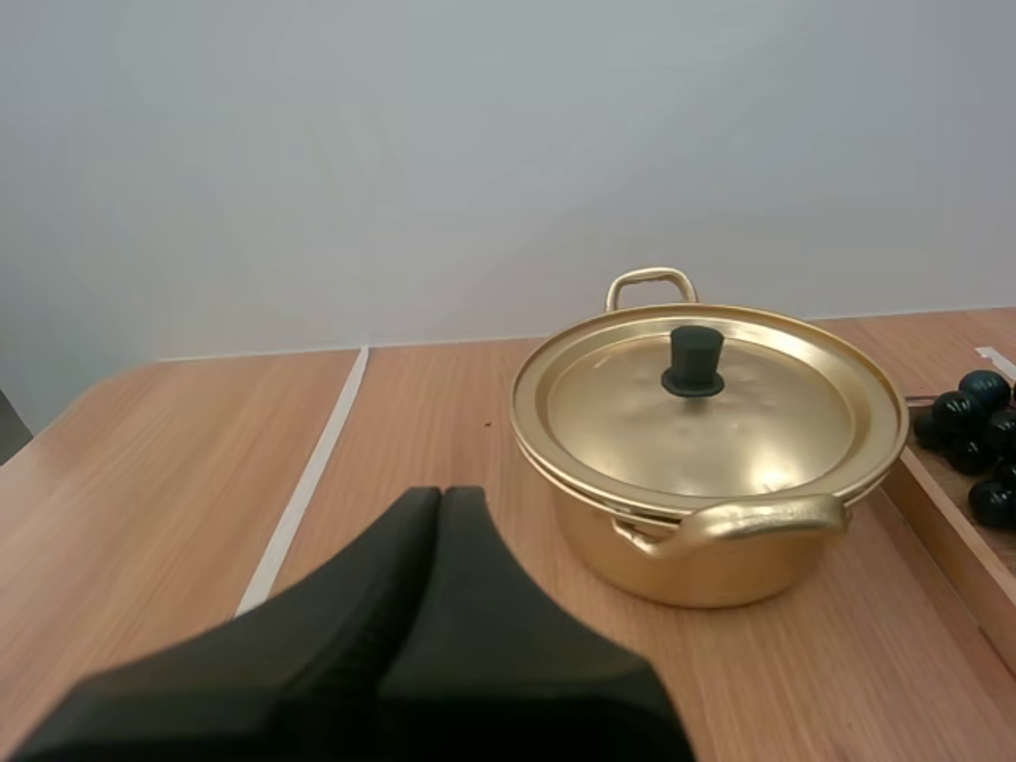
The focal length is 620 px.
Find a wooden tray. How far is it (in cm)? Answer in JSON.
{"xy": [975, 556], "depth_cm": 24.8}
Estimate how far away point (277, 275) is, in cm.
47.2
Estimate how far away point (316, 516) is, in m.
0.336
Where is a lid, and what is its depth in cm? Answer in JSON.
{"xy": [669, 408], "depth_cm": 26.3}
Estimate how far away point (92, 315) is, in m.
0.492
